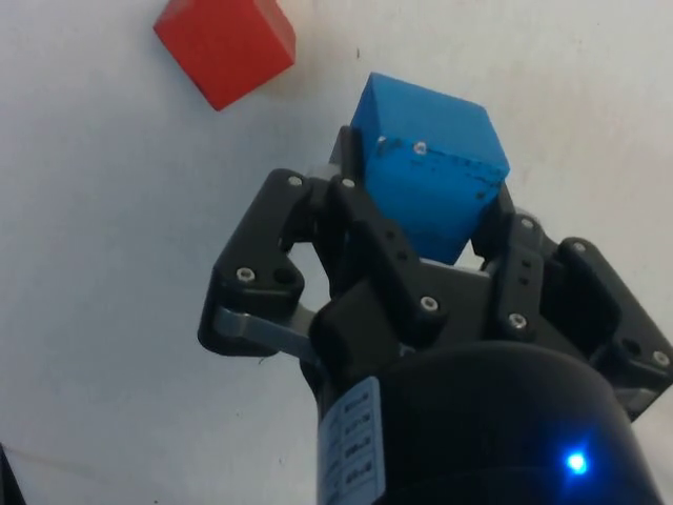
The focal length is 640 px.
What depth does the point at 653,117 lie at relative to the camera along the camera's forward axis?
393mm

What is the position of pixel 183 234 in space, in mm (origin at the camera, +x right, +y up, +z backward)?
(-104, 20, -431)

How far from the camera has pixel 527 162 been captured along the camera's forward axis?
408 millimetres

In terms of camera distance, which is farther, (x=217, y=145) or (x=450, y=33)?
(x=217, y=145)

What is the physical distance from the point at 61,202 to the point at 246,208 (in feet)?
0.386

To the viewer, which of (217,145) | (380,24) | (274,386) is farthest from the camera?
(274,386)

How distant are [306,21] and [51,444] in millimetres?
417

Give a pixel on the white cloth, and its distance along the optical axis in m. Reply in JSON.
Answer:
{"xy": [105, 263], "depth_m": 0.443}

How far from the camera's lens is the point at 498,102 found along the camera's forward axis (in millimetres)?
384

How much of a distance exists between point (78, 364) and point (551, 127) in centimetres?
38.3

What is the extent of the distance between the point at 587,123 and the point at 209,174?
0.236 meters

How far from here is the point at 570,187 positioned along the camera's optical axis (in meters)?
0.420

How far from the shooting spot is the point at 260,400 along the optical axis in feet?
1.732

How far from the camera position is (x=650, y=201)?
1.406ft

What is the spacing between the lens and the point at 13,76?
1.200 ft

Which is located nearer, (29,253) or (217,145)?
(217,145)

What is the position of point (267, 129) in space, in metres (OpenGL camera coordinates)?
(-0.043, 0.081, -0.389)

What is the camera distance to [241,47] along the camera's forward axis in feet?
1.010
